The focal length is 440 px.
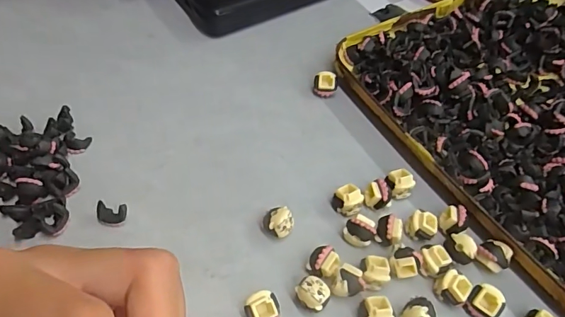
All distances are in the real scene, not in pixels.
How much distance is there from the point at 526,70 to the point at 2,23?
0.39m

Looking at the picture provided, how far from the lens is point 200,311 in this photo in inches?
8.38

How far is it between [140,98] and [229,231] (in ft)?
0.39

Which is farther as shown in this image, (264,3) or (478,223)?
(264,3)

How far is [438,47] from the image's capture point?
0.33 meters

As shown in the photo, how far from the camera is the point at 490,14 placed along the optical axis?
356 millimetres

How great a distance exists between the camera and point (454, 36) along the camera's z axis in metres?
0.33

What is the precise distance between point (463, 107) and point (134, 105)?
8.52 inches

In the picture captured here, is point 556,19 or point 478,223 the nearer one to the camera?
point 478,223

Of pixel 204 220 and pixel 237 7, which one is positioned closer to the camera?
pixel 204 220

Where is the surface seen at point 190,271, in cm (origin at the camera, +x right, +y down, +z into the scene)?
(-4.7, 5.8, 22.6)

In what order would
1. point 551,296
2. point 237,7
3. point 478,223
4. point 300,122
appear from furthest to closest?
point 237,7 > point 300,122 > point 478,223 > point 551,296

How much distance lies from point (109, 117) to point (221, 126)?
0.239 ft

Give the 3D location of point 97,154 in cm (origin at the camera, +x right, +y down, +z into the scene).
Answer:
(-11.2, -0.2, 26.6)

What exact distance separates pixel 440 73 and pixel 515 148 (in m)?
0.07

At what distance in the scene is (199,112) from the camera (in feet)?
0.95

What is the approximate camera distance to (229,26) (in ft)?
1.10

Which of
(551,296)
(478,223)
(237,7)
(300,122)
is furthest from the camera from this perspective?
(237,7)

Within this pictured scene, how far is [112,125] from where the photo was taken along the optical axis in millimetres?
280

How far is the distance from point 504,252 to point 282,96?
167mm

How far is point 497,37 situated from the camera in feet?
1.12

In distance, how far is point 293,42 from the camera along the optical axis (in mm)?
347

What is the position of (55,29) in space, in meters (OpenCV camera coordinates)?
(-0.171, -0.097, 0.331)
